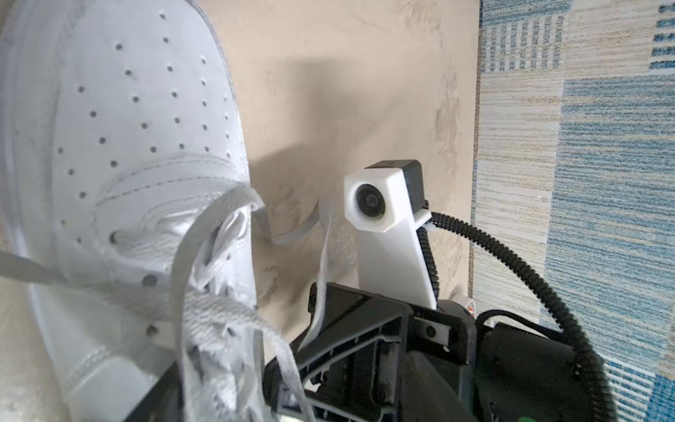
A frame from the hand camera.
Check the photo: how much farther is the spot at 650,355 than the spot at 97,43, in millimeters? Roughly is fine. Say it as you would aloud.
four hundred seventy-eight millimetres
Depth reading at the spot at 643,109, in millimeters? Roughly is fine. Say it as you would aloud.
four hundred sixty-eight millimetres
What's the distance between the spot at 643,109 and the spot at 97,43, in millimeters? Roughly is fine. Say it as you would aloud.
six hundred three millimetres
I need to know which of the spot at 496,142 and the spot at 331,64 is farther from the camera.
the spot at 496,142
